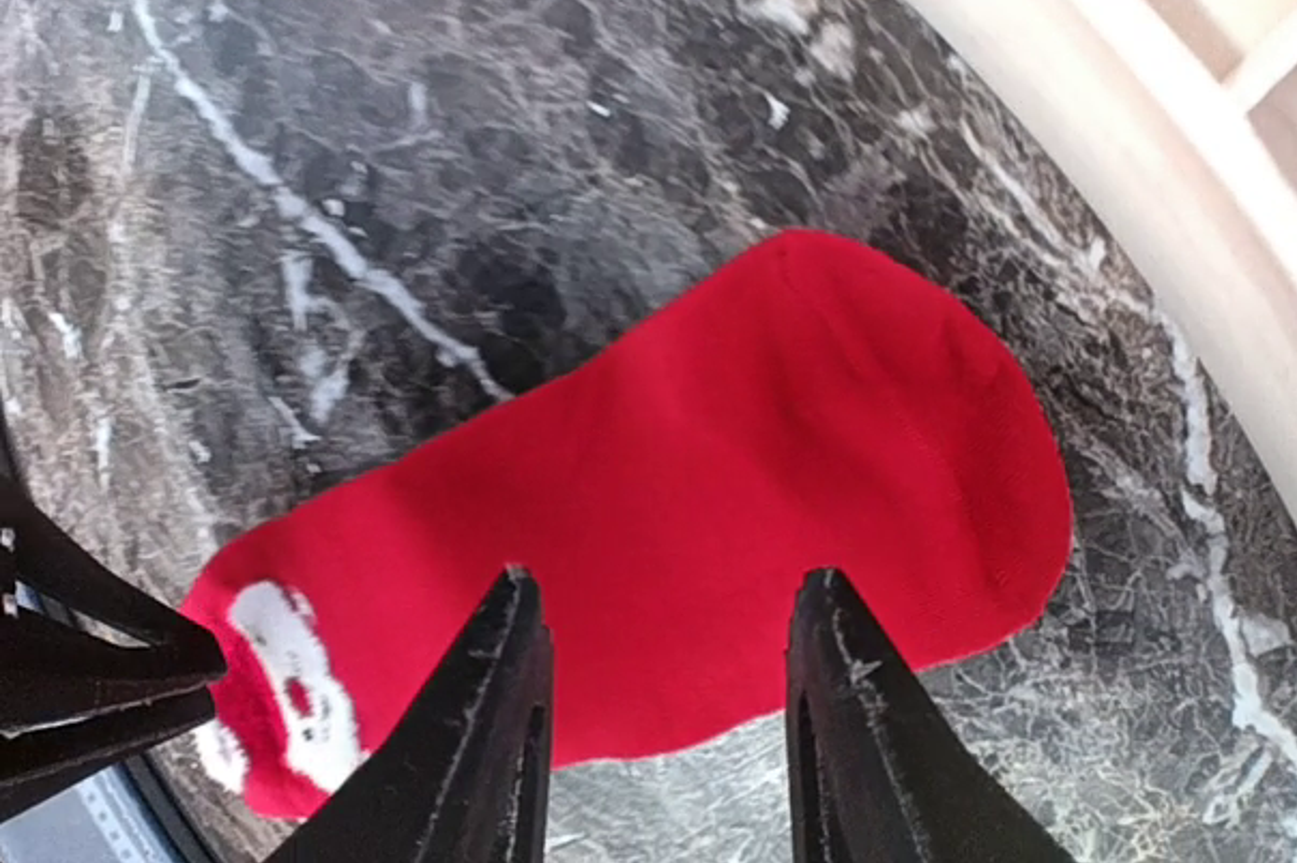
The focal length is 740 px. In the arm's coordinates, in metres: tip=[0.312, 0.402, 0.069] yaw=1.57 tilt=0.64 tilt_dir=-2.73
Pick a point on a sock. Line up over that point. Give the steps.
Sock: at (812, 413)
Going straight down, the gripper lands at: (756, 514)
Error right in the image: about 0.009 m
Error up in the image: about 0.018 m
Image right, in the arm's axes = (cos(yaw), sin(yaw)) = (cos(1.57), sin(1.57)) = (0.001, 1.000)
Image up, in the arm's axes = (-sin(yaw), cos(yaw)) = (-1.000, 0.001)
Move = error right * image right + error up * image up = 0.009 * (0.001, 1.000) + 0.018 * (-1.000, 0.001) = (-0.018, 0.009) m
Target = tip + move = (0.312, 0.402) + (-0.018, 0.009) = (0.294, 0.411) m
Distance to move = sqrt((-0.018)^2 + 0.009^2) = 0.02012 m
Already lined up (within 0.02 m)? 0.02012 >= 0.02, so no
